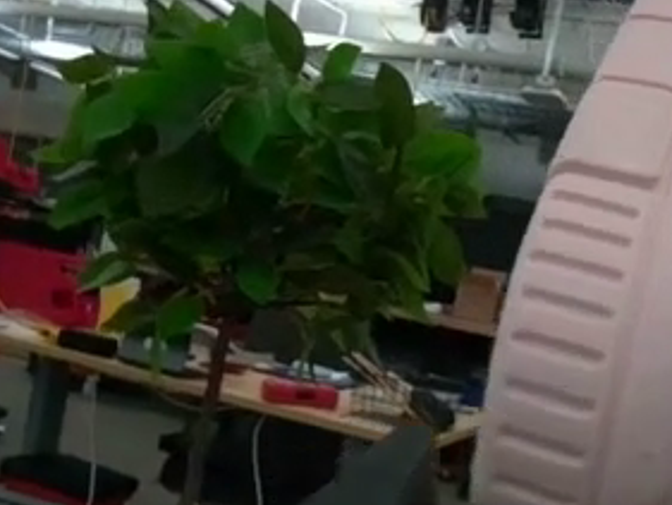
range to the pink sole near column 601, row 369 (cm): 8.3
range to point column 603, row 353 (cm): 8.3
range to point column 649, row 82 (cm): 9.5
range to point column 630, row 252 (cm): 8.6
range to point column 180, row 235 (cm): 37.3
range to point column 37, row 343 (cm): 244.5
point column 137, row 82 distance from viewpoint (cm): 36.5
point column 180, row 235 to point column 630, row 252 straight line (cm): 30.6
